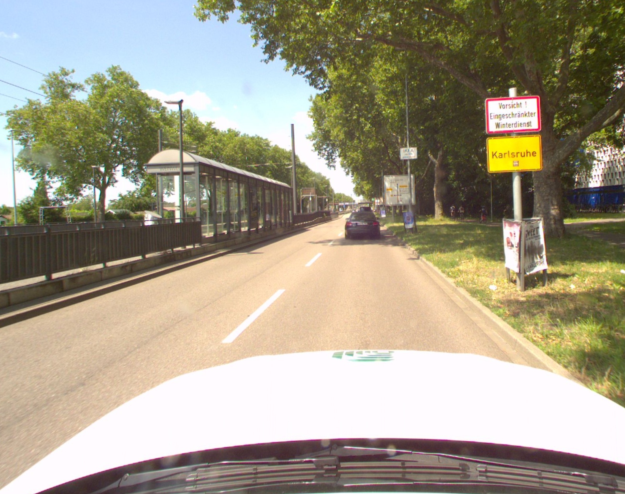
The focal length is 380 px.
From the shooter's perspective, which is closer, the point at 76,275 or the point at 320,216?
the point at 76,275

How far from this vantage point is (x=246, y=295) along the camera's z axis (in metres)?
7.51

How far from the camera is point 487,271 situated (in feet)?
26.6

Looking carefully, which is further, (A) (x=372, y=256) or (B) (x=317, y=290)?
(A) (x=372, y=256)

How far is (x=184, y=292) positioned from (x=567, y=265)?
334 inches

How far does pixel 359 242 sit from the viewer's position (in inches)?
736

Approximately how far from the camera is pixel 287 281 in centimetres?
879

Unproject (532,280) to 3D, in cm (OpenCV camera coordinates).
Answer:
(396, 60, 653)

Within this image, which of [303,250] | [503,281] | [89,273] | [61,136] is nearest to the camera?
[503,281]

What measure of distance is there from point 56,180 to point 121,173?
870 centimetres

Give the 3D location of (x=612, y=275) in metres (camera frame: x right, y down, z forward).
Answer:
(5.92, 0.58, 6.98)

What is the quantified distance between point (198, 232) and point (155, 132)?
4128 cm

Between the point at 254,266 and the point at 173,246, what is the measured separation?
2.40 m

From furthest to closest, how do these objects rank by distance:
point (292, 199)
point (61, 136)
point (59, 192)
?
1. point (59, 192)
2. point (61, 136)
3. point (292, 199)

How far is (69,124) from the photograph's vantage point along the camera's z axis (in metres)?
41.2

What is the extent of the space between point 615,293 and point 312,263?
25.4 feet

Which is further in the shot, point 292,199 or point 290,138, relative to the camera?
point 290,138

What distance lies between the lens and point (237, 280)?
9.12 metres

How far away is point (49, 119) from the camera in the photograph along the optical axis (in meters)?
38.8

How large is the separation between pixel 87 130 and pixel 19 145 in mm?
10008

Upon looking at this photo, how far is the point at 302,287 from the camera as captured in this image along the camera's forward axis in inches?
320

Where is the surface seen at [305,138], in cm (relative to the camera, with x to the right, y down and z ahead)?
(-68, -1381, 4853)

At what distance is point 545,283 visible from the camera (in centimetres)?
645
